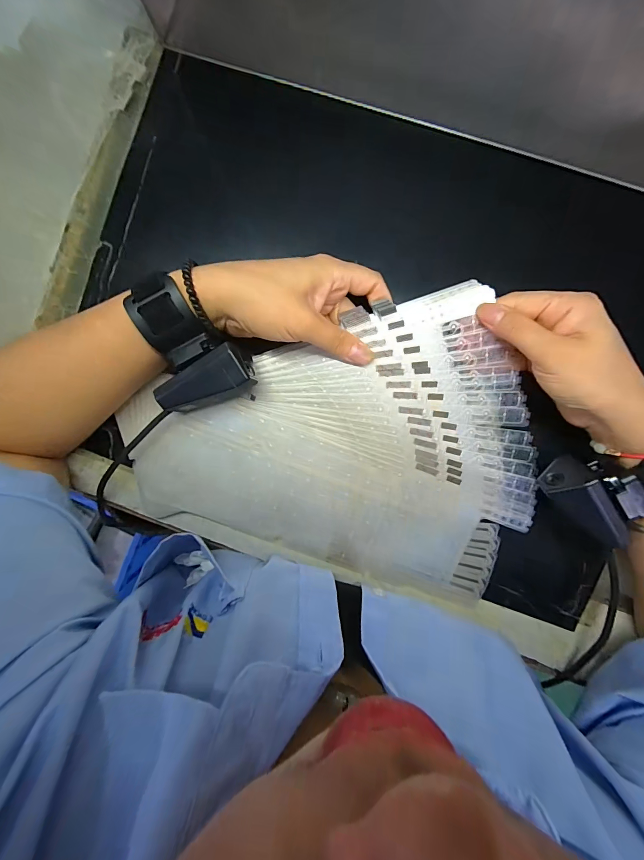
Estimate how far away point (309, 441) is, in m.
0.259
